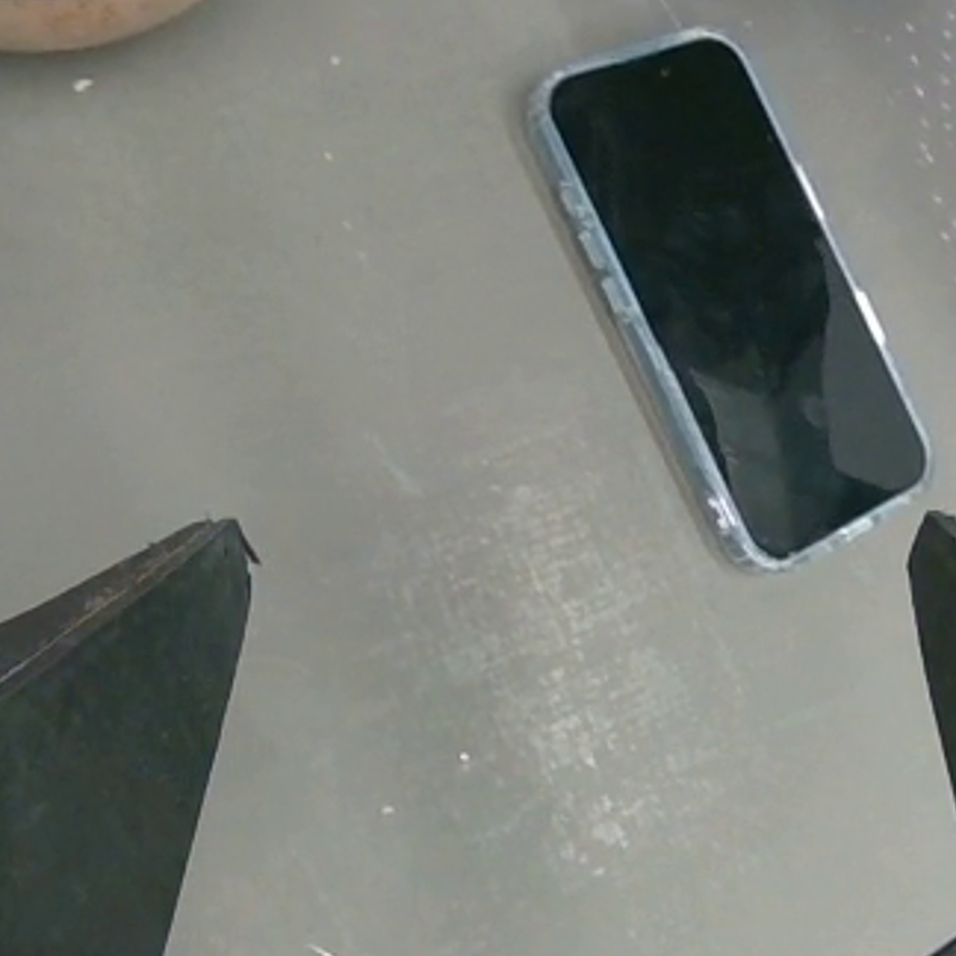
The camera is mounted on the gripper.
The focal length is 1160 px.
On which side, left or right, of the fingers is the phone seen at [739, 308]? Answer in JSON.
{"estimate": "right"}
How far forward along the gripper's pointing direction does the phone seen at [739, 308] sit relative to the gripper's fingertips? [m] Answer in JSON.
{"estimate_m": 0.146}
